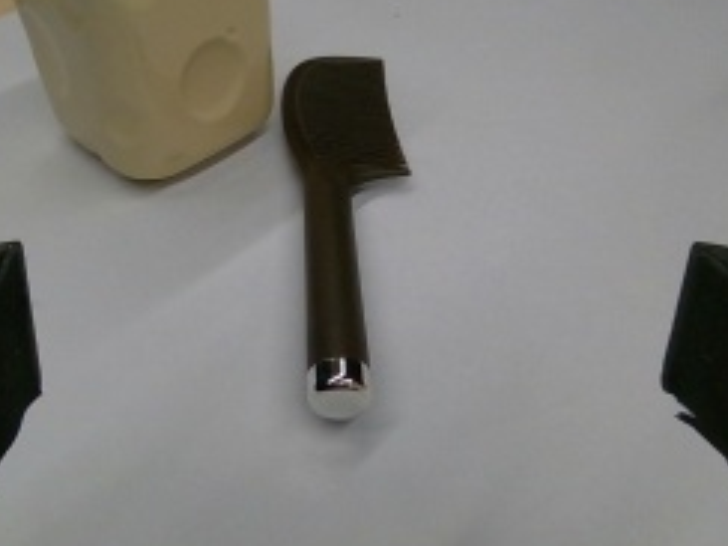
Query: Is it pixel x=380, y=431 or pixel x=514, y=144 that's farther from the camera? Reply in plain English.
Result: Pixel x=514, y=144 is more distant.
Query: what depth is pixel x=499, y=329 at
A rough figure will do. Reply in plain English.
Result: Close to 224 millimetres.
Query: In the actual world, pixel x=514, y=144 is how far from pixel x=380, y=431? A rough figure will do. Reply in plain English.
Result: That's roughly 161 millimetres.
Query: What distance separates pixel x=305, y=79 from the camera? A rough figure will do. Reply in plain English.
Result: Its depth is about 312 millimetres.
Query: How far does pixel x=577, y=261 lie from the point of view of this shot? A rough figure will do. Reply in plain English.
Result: Pixel x=577, y=261 sits about 248 millimetres away.
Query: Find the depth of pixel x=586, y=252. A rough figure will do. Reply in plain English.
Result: 252 millimetres or so.
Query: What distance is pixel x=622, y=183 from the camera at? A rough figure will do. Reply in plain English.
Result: Around 283 millimetres.
